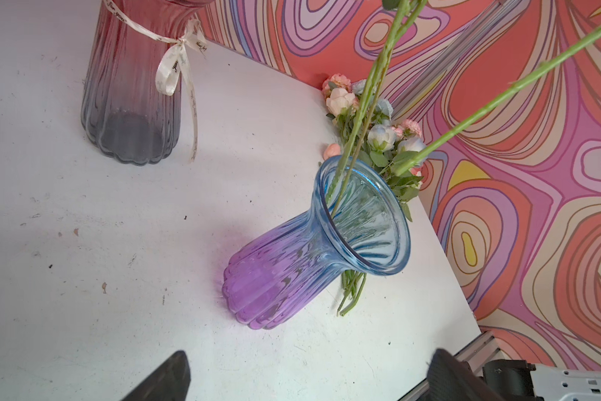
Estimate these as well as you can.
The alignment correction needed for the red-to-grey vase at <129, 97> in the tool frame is 18.1 cm left and 7.7 cm up.
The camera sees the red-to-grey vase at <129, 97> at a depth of 25.9 cm.
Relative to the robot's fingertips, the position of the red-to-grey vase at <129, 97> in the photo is higher.
